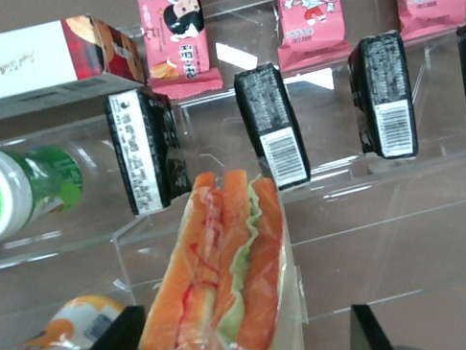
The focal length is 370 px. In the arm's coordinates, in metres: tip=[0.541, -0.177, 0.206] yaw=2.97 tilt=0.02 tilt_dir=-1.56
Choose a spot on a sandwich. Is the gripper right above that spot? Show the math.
Sandwich: at (223, 270)
Spot straight below the gripper: (251, 310)
Gap right in the image ~ -0.009 m
Gap up in the image ~ 0.020 m
Image right, in the arm's axes = (cos(yaw), sin(yaw)) = (cos(2.97), sin(2.97)) = (-0.985, 0.171)
Image up, in the arm's axes = (-sin(yaw), cos(yaw)) = (-0.171, -0.985)
Move = gap right * image right + gap up * image up = -0.009 * (-0.985, 0.171) + 0.020 * (-0.171, -0.985) = (0.005, -0.021) m
Target = tip + move = (0.541, -0.177) + (0.005, -0.021) = (0.546, -0.198) m
Distance to move = sqrt(0.005**2 + (-0.021)**2) = 0.022 m
Lined up (within 0.02 m)? 0.022 >= 0.02, so no
